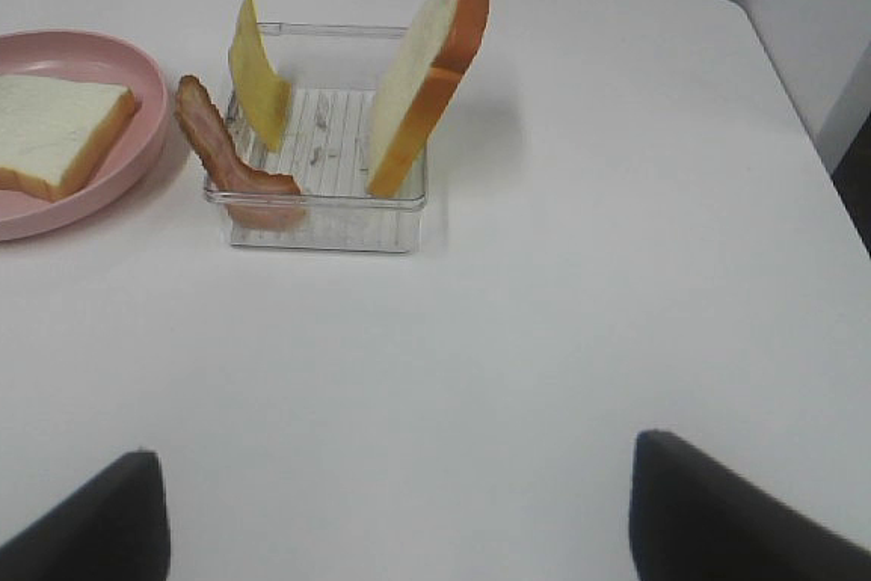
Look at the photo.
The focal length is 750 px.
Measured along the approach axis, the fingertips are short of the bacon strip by 347 mm.
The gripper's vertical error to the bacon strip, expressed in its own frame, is 14 mm up.
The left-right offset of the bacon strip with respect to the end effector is 102 mm to the left.
